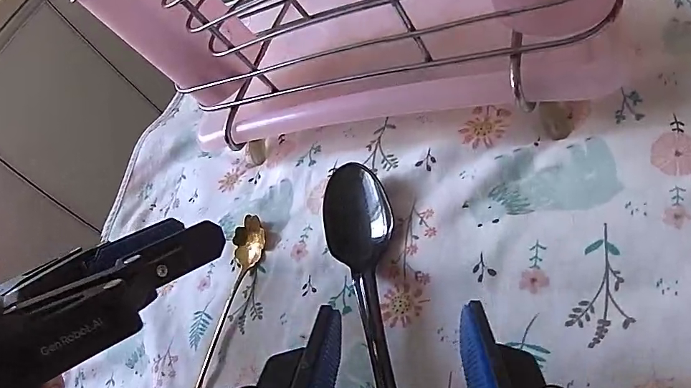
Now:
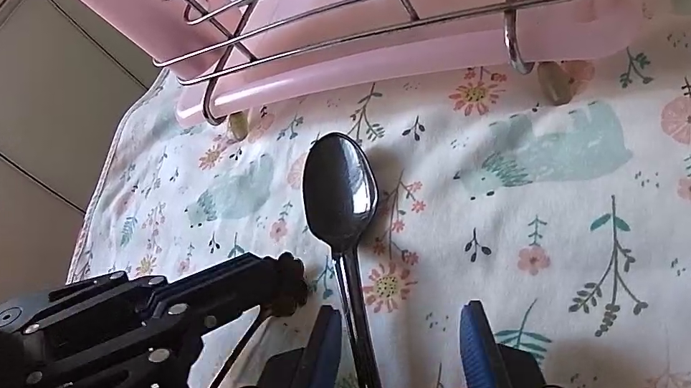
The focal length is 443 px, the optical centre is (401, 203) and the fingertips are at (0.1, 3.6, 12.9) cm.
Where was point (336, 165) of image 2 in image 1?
[354, 192]
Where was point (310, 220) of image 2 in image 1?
[330, 243]
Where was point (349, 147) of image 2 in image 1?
[366, 176]
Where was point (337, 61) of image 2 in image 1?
[354, 96]
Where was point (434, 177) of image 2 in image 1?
[445, 206]
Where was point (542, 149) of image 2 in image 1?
[543, 181]
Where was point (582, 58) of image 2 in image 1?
[580, 98]
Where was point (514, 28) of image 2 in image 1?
[519, 71]
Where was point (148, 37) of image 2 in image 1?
[173, 66]
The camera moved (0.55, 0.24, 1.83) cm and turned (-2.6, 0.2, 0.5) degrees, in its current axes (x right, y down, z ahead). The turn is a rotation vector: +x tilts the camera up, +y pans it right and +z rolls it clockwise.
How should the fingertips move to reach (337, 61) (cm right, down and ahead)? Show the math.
In image 1: (354, 96)
Lens distortion: too large to triangulate
Estimated depth ≈ 19.0 cm
Right of the camera ≈ -2.9 cm
Down from the camera ≈ -6.3 cm
Offset = (right, down, depth) − fingertips = (-2.9, -6.3, 19.0) − (0.1, 3.6, 12.9) = (-3.0, -9.9, 6.1) cm
Is that point where the fingertips would close? no
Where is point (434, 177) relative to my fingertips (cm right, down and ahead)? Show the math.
In image 1: (445, 206)
Lens distortion: small
Corrected for the turn = (445, 206) rotated by (2.6, -0.2, -0.5) degrees = (443, 186)
Disparity in x = 443 − 434 = 9 px, too small to triangulate
Estimated depth ≈ 17.6 cm
Right of the camera = (x − centre x) × depth ÷ focal length = (434 − 401) × 17.6 ÷ 443 = 1.3 cm
Down from the camera = (y − centre y) × depth ÷ focal length = (177 − 203) × 17.6 ÷ 443 = -1.0 cm
Offset = (right, down, depth) − fingertips = (1.3, -1.0, 17.6) − (0.1, 3.6, 12.9) = (1.2, -4.6, 4.7) cm
Is that point where the fingertips would close? no
